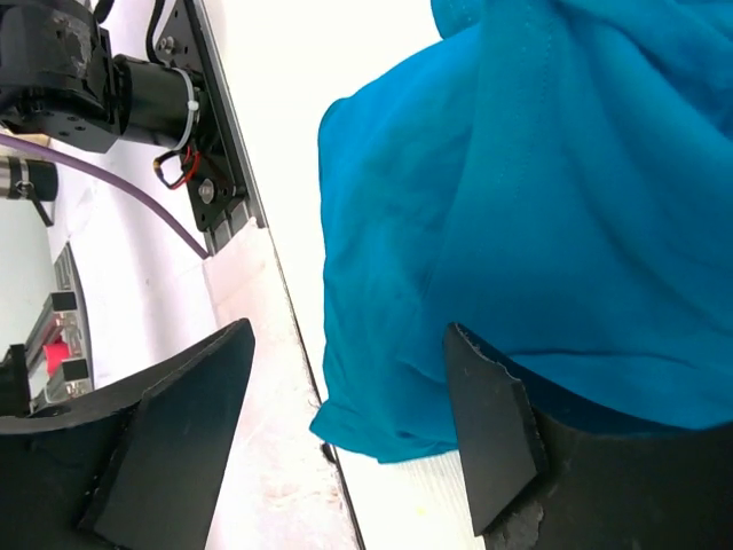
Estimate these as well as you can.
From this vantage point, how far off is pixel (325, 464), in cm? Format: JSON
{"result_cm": 28.4}
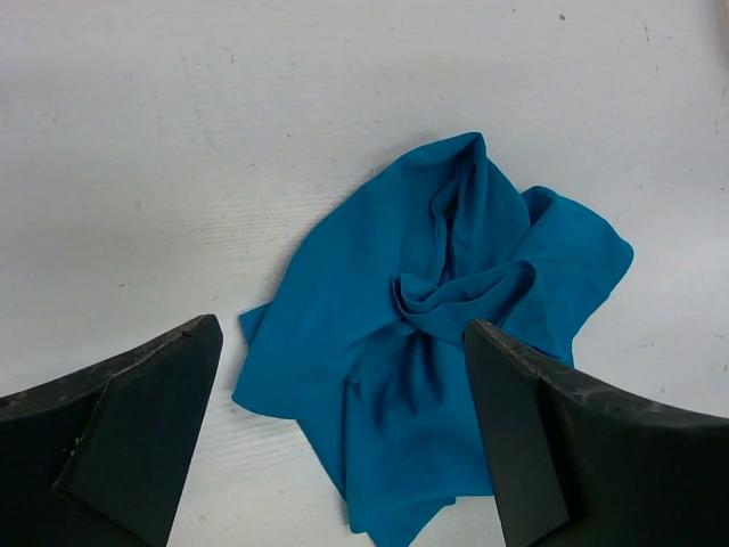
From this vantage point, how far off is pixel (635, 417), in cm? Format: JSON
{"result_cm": 6.7}
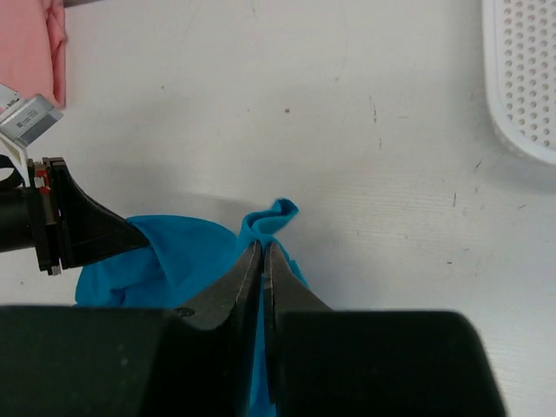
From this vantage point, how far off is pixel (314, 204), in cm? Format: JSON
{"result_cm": 42.2}
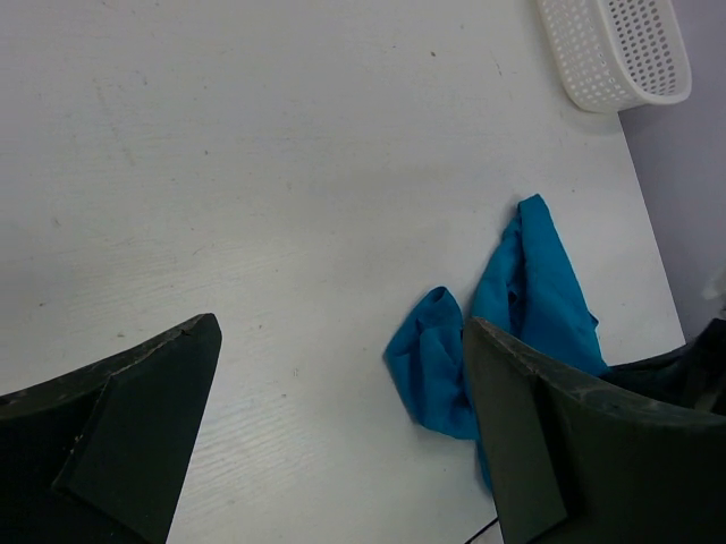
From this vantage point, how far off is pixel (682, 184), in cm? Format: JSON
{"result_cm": 69.9}
